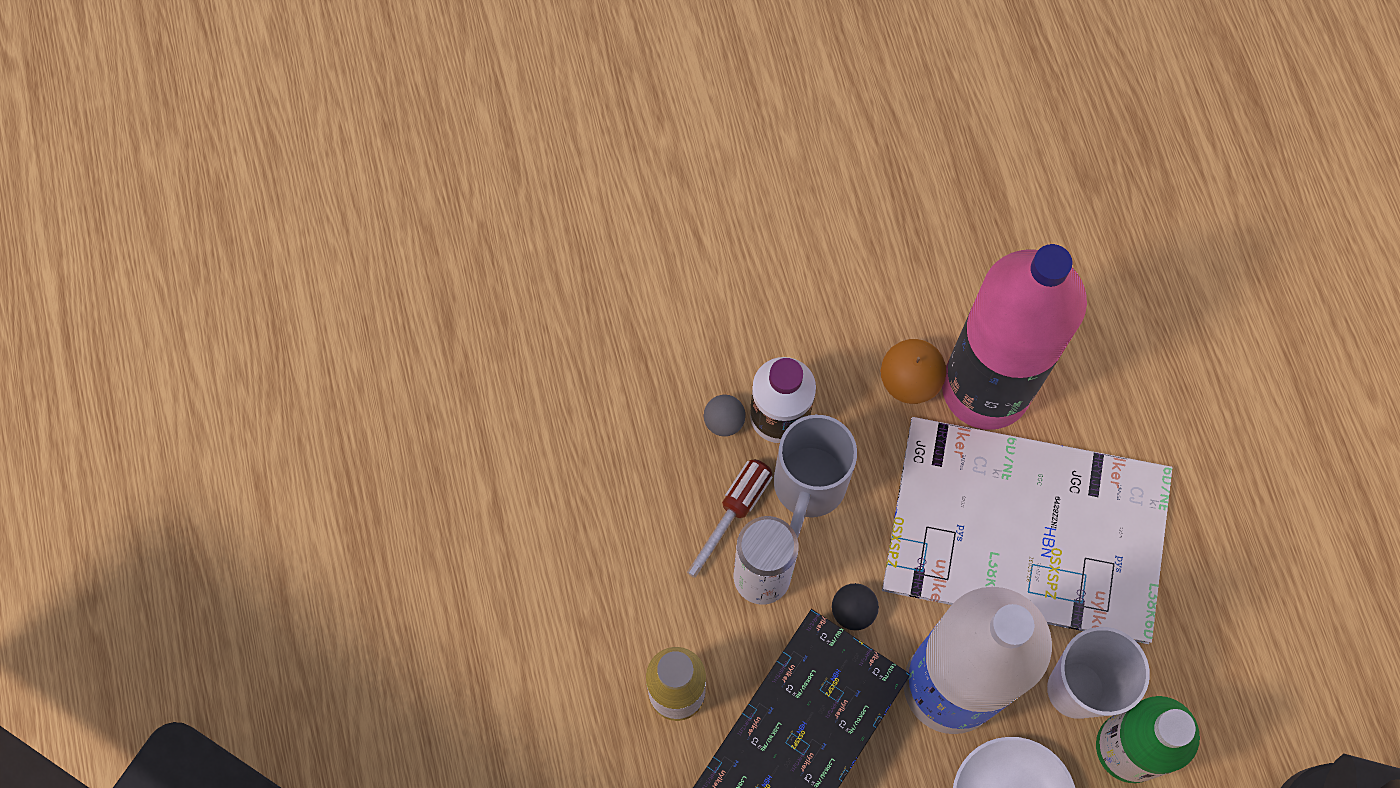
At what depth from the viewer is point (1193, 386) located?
1598mm

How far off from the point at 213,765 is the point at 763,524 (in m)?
0.539

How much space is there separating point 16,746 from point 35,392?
1.272 feet

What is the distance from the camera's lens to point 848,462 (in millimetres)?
1519

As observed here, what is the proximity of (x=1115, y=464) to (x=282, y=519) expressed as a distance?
31.00 inches

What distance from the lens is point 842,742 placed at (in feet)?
4.680

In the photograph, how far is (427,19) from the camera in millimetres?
1721

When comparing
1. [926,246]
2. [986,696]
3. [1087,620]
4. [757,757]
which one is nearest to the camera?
[986,696]

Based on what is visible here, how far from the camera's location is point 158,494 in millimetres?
1562

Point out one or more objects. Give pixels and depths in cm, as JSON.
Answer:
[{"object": "can", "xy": [765, 559], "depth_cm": 140.7}, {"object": "ball", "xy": [724, 415], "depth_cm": 154.7}]

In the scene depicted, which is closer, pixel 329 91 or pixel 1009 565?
pixel 1009 565

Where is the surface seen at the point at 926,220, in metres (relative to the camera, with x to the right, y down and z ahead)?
(0.226, -0.173, 1.652)

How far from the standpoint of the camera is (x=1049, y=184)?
1.664 meters

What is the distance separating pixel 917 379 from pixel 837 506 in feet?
0.464

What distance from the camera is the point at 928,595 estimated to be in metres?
1.523

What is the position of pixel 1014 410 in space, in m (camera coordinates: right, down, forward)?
(0.292, 0.015, 1.533)

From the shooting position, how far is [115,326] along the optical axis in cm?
161.5

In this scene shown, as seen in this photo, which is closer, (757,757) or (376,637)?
(757,757)
